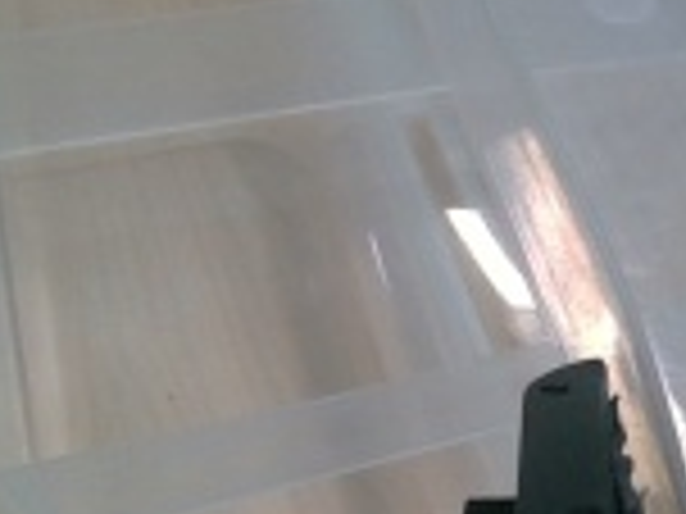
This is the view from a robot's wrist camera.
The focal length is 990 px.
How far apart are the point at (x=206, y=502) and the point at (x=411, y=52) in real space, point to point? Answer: 19.3 cm
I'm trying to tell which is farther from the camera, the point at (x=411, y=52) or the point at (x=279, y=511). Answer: The point at (x=411, y=52)
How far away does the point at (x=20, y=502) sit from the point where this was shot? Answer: 29.6 cm
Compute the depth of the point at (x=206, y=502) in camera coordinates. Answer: 29.3 cm
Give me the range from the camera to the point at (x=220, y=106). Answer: 38.2 cm
